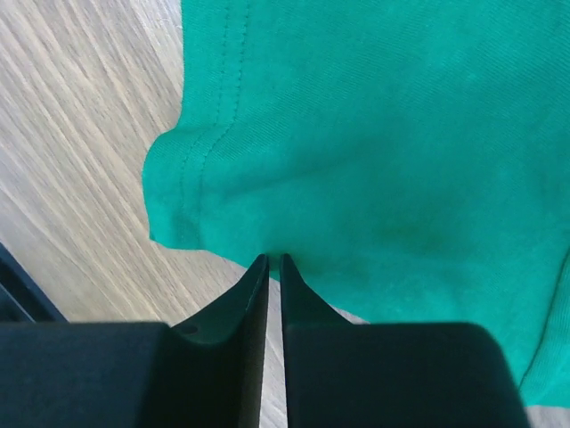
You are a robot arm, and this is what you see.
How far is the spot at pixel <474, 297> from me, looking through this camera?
13.2 cm.

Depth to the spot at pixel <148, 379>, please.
3.1 cm.

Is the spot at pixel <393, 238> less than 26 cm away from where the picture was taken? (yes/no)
Yes.

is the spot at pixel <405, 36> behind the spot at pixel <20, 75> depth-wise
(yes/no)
No.

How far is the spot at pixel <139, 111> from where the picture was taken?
12.8 cm.

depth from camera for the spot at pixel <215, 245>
14.8 cm.

